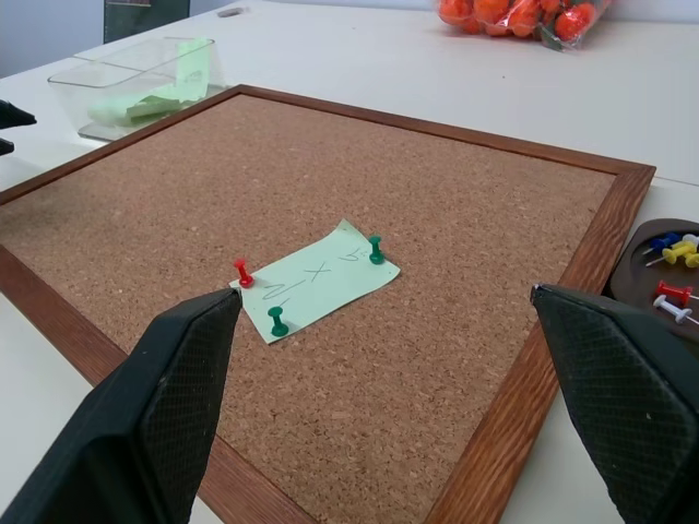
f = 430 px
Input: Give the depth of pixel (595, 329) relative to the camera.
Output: The camera is 3.1 inches from pixel (595, 329).
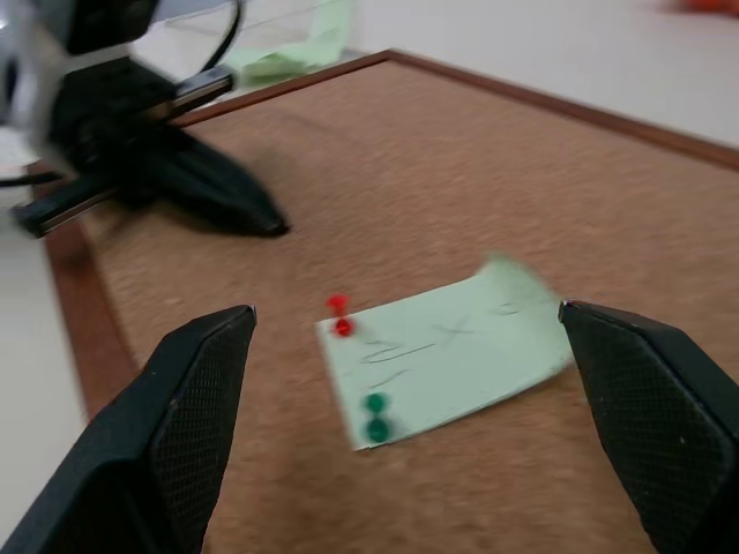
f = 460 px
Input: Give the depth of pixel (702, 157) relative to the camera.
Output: The camera is 8.7 inches from pixel (702, 157).
